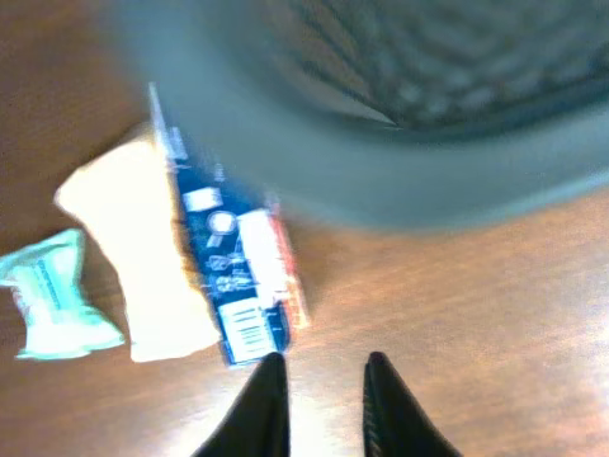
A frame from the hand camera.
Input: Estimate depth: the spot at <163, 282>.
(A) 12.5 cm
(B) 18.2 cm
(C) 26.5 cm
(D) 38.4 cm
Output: (D) 38.4 cm
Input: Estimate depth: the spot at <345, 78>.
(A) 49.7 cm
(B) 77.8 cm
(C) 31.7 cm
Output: (C) 31.7 cm
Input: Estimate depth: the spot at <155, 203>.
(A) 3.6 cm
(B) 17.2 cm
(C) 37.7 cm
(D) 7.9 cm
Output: (C) 37.7 cm
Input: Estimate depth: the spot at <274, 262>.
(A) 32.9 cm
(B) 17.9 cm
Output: (A) 32.9 cm
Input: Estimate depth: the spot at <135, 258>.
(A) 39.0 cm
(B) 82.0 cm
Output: (A) 39.0 cm
